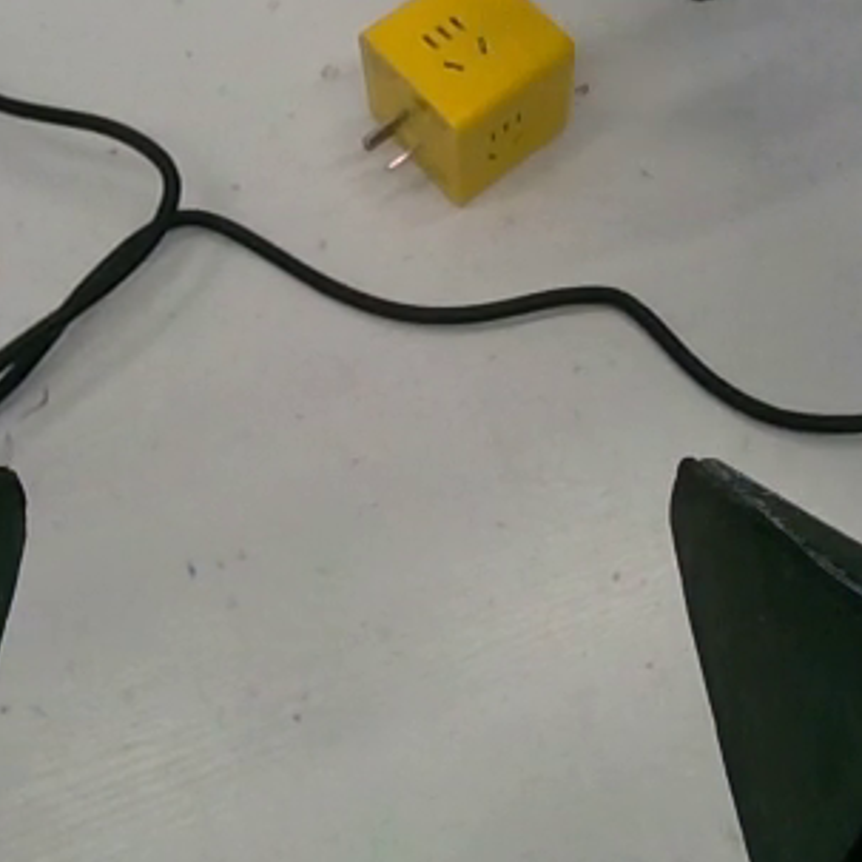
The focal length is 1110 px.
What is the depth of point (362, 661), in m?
0.378
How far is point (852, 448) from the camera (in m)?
0.398
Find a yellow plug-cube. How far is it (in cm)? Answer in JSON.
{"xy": [470, 72], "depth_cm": 40.4}
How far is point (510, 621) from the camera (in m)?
0.381
